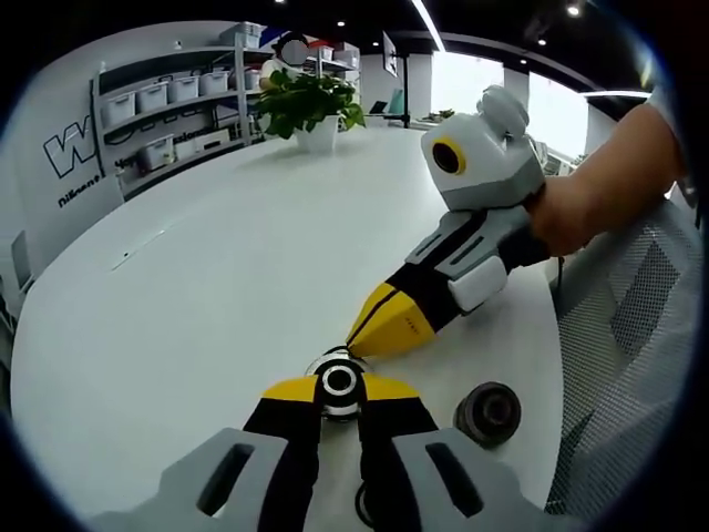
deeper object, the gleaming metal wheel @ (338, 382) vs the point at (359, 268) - the point at (359, 268)
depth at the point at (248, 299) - 20 centimetres
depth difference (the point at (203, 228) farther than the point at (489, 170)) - 20 centimetres
